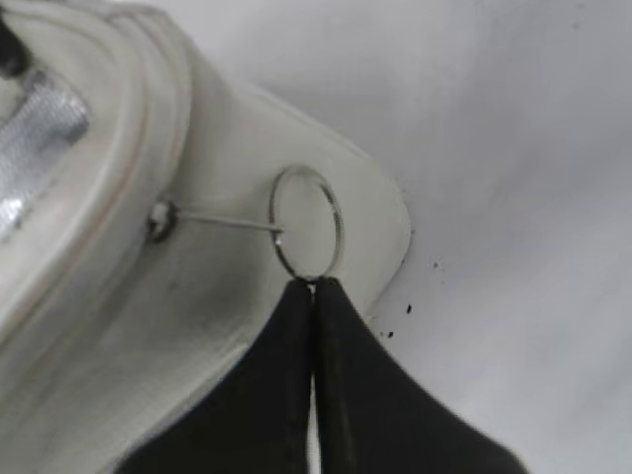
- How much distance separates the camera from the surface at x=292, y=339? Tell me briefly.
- Looks like 9 cm.
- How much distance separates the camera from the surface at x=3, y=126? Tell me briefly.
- Looks like 11 cm.
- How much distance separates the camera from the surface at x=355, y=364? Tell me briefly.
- Looks like 8 cm.
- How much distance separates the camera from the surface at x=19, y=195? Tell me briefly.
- Looks like 9 cm.
